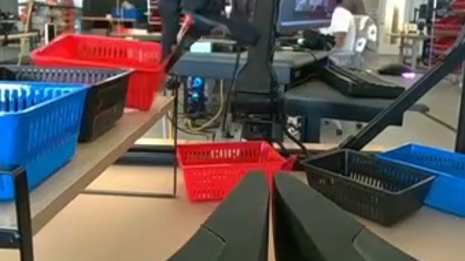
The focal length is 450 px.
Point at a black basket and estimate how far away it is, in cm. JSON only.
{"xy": [392, 201], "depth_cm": 56.1}
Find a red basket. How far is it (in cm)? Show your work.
Location: (216, 164)
Endpoints: (183, 172), (280, 169)
Size in the image = √((280 - 183)² + (172 - 169)²) = 97 px
Actual size ≈ 14.1 cm
Distance from the camera = focal length × actual size / size in the image = 450 × 14.1 / 97 = 65.4 cm
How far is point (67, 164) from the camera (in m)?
0.351
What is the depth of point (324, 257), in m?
0.065
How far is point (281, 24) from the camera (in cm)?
107.9
